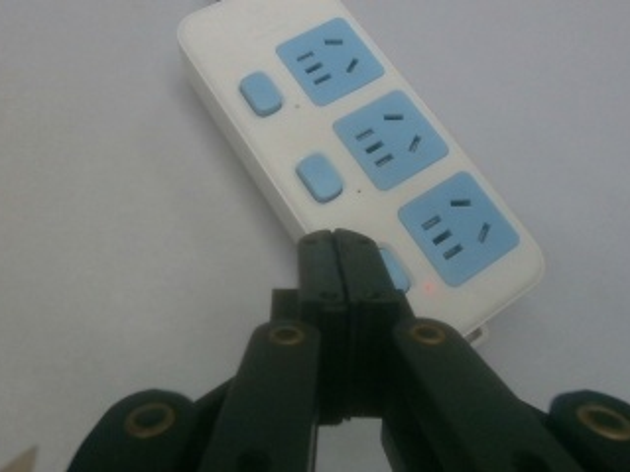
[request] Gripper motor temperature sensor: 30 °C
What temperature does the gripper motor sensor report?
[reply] The gripper motor sensor reports a temperature of 30 °C.
[request] Under 34 centimeters from the camera, the spot at (x=62, y=87)? Reply YES or NO.
[reply] YES
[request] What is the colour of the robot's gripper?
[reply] Black
[request] Tell me how far it is between the white power strip seen at (x=223, y=59) and the spot at (x=231, y=24).
[reply] 1.8 centimeters
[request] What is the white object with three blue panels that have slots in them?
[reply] A power strip
[request] Camera distance of the white power strip seen at (x=223, y=59)?
[reply] 16.7 centimeters
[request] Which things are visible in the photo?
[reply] A power strip with sockets and switches, a pale surface and the gripper's jaws are visible.
[request] How much distance separates the camera from the spot at (x=314, y=317)?
[reply] 8.2 centimeters
